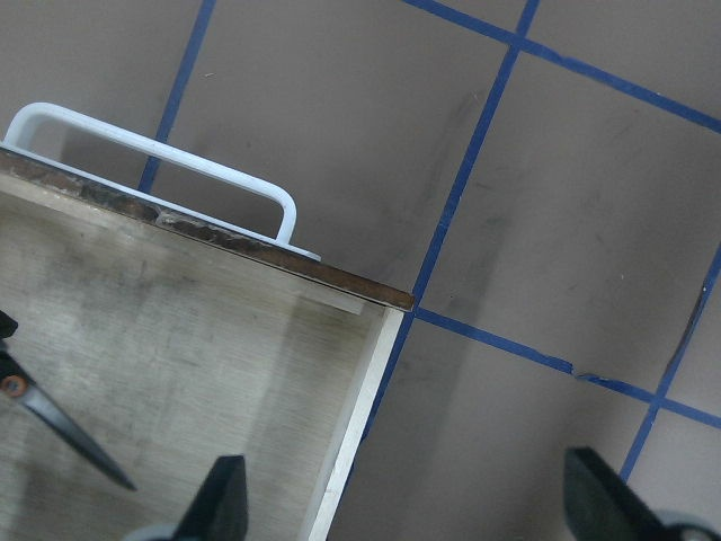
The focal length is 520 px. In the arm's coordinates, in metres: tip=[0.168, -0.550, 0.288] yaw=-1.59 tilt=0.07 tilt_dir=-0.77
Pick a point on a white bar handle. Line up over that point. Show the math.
White bar handle: pixel (24, 126)
Going straight down, the gripper lands at: (375, 363)
Offset right in the picture ≈ -0.190 m
Offset up in the picture ≈ 0.136 m
Picture right, in the arm's axes = (cos(yaw), sin(yaw)) = (cos(-1.59), sin(-1.59)) = (-0.019, -1.000)
Picture up, in the arm's axes = (-sin(yaw), cos(yaw)) = (1.000, -0.019)
Move = offset right × picture right + offset up × picture up = -0.190 × (-0.019, -1.000) + 0.136 × (1.000, -0.019) = (0.140, 0.187) m
New position = tip + move = (0.168, -0.550) + (0.140, 0.187) = (0.308, -0.363) m
Length of the move = √(0.140² + 0.187²) = 0.234 m
Lined up before the move (within 0.02 m)? 0.234 ≥ 0.02, so no
